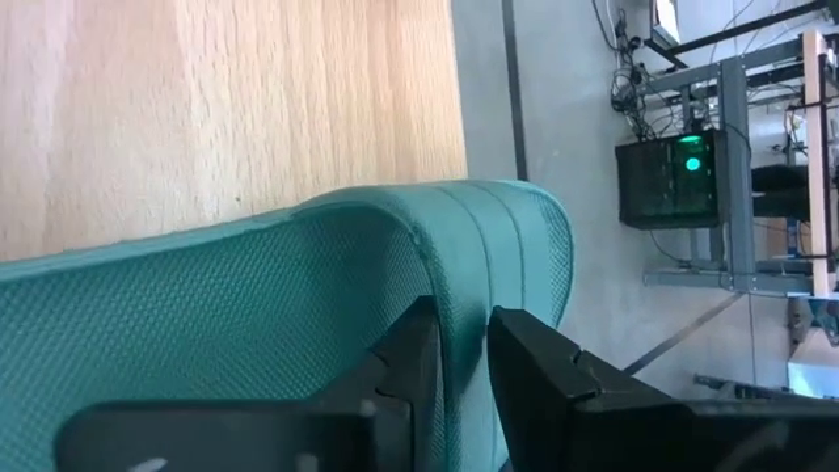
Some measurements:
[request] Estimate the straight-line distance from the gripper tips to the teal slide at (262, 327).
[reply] 5.3 centimetres.
